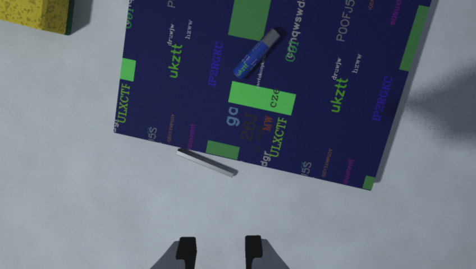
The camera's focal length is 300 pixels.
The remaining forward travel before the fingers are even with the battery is 6.0 in.
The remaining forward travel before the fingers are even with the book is 6.0 in.
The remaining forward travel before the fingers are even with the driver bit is 6.2 in.
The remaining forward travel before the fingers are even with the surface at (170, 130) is 6.1 in.
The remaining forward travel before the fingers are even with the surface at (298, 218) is 5.6 in.
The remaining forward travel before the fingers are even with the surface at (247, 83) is 6.2 in.
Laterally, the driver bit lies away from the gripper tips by 0.8 in to the left.
